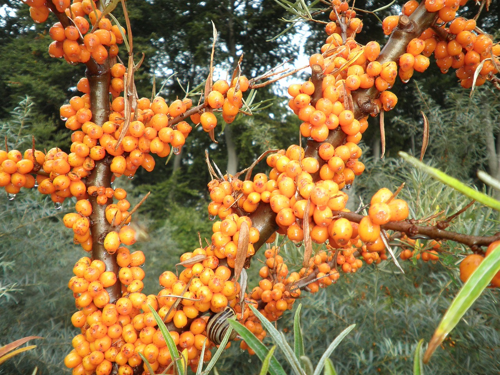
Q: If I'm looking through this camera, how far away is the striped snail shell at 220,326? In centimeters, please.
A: It's 15.4 cm away.
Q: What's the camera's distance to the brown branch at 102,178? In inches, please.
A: 7.2 in or so.
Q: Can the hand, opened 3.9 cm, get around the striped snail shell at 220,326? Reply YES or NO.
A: YES.
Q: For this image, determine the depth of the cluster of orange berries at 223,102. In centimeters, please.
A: 16.7 cm from the camera.
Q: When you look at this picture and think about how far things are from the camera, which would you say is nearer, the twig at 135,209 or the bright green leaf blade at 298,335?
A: The bright green leaf blade is closer to the camera.
